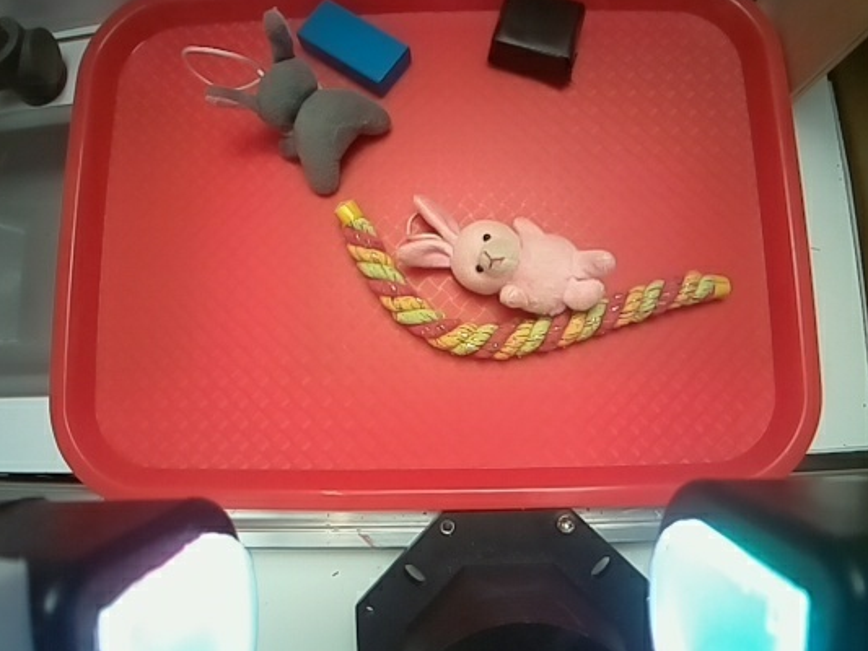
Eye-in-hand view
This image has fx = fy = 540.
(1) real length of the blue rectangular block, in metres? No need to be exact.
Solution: 0.07
